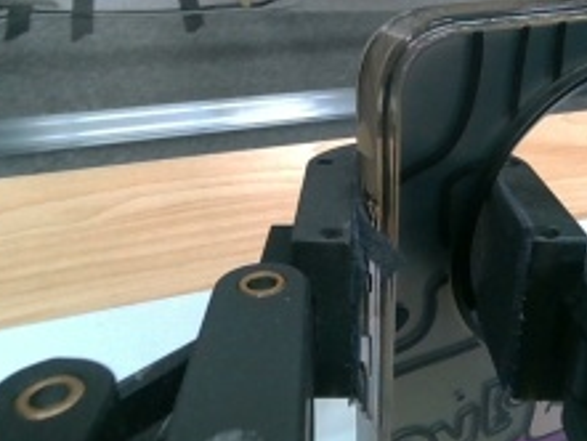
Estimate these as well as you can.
Of the two, pixel (107,312) and pixel (521,336), which one is farther back? -> pixel (107,312)
How far is pixel (479,195) from where the picture was taken (mm)? Digits only. -> 84
Is the camera closer to pixel (460,142) than to pixel (123,46)? Write 1 for yes and 0 for no. -> 1
